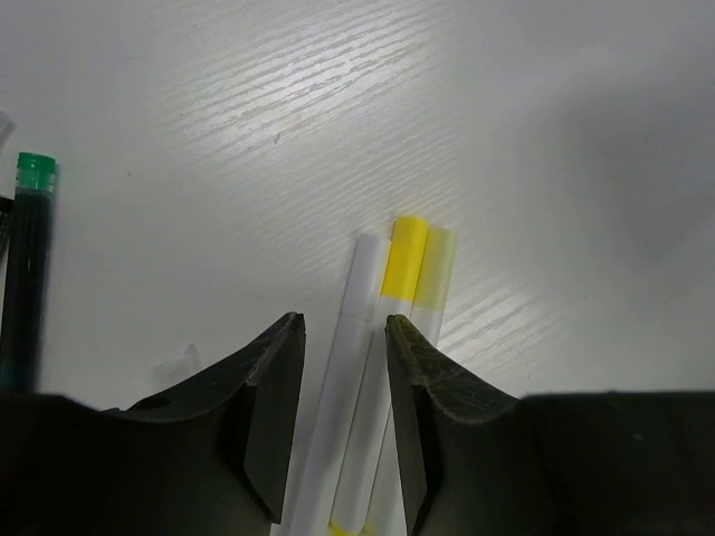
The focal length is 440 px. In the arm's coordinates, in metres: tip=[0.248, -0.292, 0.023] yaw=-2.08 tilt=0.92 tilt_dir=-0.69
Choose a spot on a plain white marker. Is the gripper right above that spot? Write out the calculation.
Plain white marker: at (355, 299)
Where the gripper would land: (337, 318)
Gap right in the image ≈ 0.007 m
Gap up in the image ≈ 0.006 m
Image right, in the arm's axes = (cos(yaw), sin(yaw)) = (cos(-2.08), sin(-2.08)) = (-0.487, -0.873)
Image up, in the arm's axes = (-sin(yaw), cos(yaw)) = (0.873, -0.487)
Move = gap right × image right + gap up × image up = 0.007 × (-0.487, -0.873) + 0.006 × (0.873, -0.487) = (0.002, -0.009) m
Goal = tip + move = (0.248, -0.292) + (0.002, -0.009) = (0.250, -0.301) m
Length of the move = √(0.002² + (-0.009)²) = 0.009 m
Lined up (within 0.02 m)? 0.009 < 0.02, so yes
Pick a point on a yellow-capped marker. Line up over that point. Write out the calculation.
Yellow-capped marker: at (404, 251)
Where the gripper would land: (337, 318)
Gap right in the image ≈ 0.024 m
Gap up in the image ≈ 0.024 m
Image right, in the arm's axes = (cos(yaw), sin(yaw)) = (cos(-2.08), sin(-2.08)) = (-0.487, -0.873)
Image up, in the arm's axes = (-sin(yaw), cos(yaw)) = (0.873, -0.487)
Move = gap right × image right + gap up × image up = 0.024 × (-0.487, -0.873) + 0.024 × (0.873, -0.487) = (0.009, -0.033) m
Goal = tip + move = (0.248, -0.292) + (0.009, -0.033) = (0.257, -0.325) m
Length of the move = √(0.009² + (-0.033)²) = 0.034 m
Already lined up (within 0.02 m)? 0.034 ≥ 0.02, so no
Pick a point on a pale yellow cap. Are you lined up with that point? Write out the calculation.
Pale yellow cap: at (439, 268)
Where the gripper would land: (337, 318)
Gap right in the image ≈ 0.038 m
Gap up in the image ≈ 0.018 m
Image right, in the arm's axes = (cos(yaw), sin(yaw)) = (cos(-2.08), sin(-2.08)) = (-0.487, -0.873)
Image up, in the arm's axes = (-sin(yaw), cos(yaw)) = (0.873, -0.487)
Move = gap right × image right + gap up × image up = 0.038 × (-0.487, -0.873) + 0.018 × (0.873, -0.487) = (-0.003, -0.042) m
Goal = tip + move = (0.248, -0.292) + (-0.003, -0.042) = (0.245, -0.334) m
Length of the move = √((-0.003)² + (-0.042)²) = 0.042 m
Lined up (within 0.02 m)? 0.042 ≥ 0.02, so no
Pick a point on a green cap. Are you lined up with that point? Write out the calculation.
Green cap: at (36, 173)
Where the gripper would land: (337, 318)
Gap right in the image ≈ -0.095 m
Gap up in the image ≈ 0.047 m
Image right, in the arm's axes = (cos(yaw), sin(yaw)) = (cos(-2.08), sin(-2.08)) = (-0.487, -0.873)
Image up, in the arm's axes = (-sin(yaw), cos(yaw)) = (0.873, -0.487)
Move = gap right × image right + gap up × image up = -0.095 × (-0.487, -0.873) + 0.047 × (0.873, -0.487) = (0.087, 0.060) m
Goal = tip + move = (0.248, -0.292) + (0.087, 0.060) = (0.335, -0.232) m
Length of the move = √(0.087² + 0.060²) = 0.106 m
Lined up (within 0.02 m)? 0.106 ≥ 0.02, so no
